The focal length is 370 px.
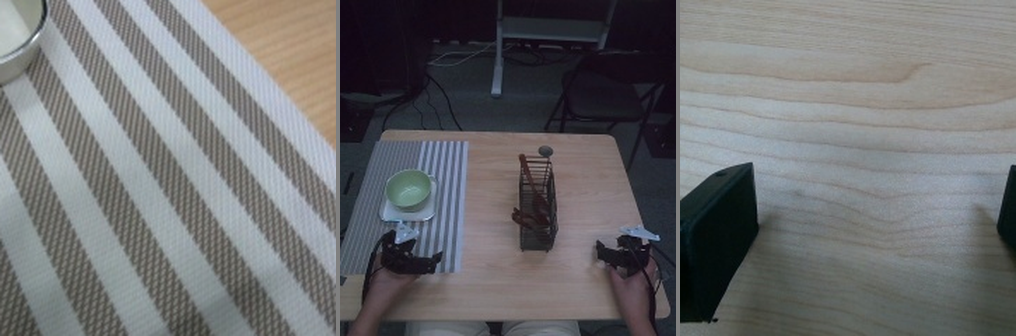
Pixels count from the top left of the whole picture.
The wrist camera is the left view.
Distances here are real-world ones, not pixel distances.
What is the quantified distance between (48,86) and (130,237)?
73 mm

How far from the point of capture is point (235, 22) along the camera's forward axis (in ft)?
0.61

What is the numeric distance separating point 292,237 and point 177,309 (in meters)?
0.05

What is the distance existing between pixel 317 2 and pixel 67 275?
184mm

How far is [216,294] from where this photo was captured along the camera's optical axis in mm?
121

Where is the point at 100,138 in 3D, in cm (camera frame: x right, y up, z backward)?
(-2.6, 1.2, -14.3)

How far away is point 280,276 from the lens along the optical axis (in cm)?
12.7

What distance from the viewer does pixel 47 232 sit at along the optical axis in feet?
0.40

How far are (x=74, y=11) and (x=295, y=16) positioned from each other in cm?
11.0

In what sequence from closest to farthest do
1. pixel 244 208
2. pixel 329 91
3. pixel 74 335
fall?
pixel 74 335
pixel 244 208
pixel 329 91

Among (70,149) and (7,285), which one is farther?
(70,149)

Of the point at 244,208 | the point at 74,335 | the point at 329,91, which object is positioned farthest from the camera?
the point at 329,91

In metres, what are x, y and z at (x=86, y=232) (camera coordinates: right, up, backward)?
(-0.028, -0.022, -0.124)

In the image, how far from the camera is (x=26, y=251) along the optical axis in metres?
0.12

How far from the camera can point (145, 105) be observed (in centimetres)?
15.4

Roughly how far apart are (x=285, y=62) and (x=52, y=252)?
133 mm

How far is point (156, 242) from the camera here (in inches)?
4.97

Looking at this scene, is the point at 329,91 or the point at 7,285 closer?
the point at 7,285

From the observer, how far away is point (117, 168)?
5.41 inches

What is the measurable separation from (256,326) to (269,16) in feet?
0.48

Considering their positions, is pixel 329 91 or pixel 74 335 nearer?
pixel 74 335

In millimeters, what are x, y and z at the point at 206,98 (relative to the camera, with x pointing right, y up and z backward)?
(16, 29, -160)

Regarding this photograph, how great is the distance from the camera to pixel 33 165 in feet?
0.44
